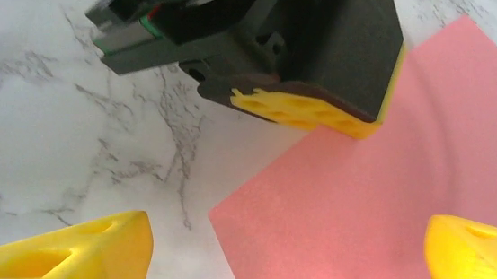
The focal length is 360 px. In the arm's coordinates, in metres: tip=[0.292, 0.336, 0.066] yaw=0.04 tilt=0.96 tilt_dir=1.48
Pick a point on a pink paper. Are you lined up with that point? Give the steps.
Pink paper: at (324, 231)
Where the gripper would land if lowered straight down: (265, 252)
Error right in the picture ≈ 0.024 m
Error up in the picture ≈ 0.009 m
Picture right, in the arm's axes = (cos(yaw), sin(yaw)) = (cos(0.04), sin(0.04)) = (0.999, 0.040)
Picture up, in the arm's axes = (-sin(yaw), cos(yaw)) = (-0.040, 0.999)
Move = error right · picture right + error up · picture up = 0.024 · (0.999, 0.040) + 0.009 · (-0.040, 0.999) = (0.024, 0.010) m
New position = tip + move = (0.292, 0.336) + (0.024, 0.010) = (0.316, 0.346) m
Distance to move = √(0.024² + 0.010²) = 0.026 m
Lined up (within 0.02 m)? 0.026 ≥ 0.02, so no
